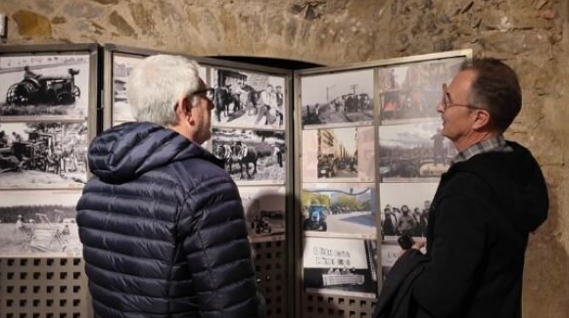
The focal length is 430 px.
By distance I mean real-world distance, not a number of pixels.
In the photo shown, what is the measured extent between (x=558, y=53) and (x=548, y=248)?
97 cm

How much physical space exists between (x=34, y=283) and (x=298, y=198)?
1225 millimetres

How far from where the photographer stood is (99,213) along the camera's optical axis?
4.23 feet

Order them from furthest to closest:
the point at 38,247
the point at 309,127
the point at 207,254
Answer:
the point at 309,127 → the point at 38,247 → the point at 207,254

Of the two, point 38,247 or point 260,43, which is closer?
point 38,247

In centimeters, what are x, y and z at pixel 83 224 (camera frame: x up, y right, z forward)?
(-20, -61, 134)

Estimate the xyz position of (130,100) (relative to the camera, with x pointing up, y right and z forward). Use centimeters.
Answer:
(17, -46, 132)

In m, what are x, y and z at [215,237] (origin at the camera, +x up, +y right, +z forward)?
(-0.21, -0.18, 1.14)

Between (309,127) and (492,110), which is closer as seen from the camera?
(492,110)

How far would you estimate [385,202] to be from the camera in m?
2.04

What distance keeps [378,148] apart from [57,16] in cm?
180

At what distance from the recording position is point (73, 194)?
190cm

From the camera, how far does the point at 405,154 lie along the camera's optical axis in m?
2.00

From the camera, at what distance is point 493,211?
45.3 inches

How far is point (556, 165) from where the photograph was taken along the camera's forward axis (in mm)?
2043

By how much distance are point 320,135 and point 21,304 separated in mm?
1524

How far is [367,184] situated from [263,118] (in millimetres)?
620

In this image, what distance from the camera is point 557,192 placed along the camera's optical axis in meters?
2.04

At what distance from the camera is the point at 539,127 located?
2051 millimetres

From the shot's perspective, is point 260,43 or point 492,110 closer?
point 492,110

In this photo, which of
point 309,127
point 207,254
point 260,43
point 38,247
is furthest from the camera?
point 260,43

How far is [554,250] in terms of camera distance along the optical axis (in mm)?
2029

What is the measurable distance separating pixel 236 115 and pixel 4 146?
0.99 metres
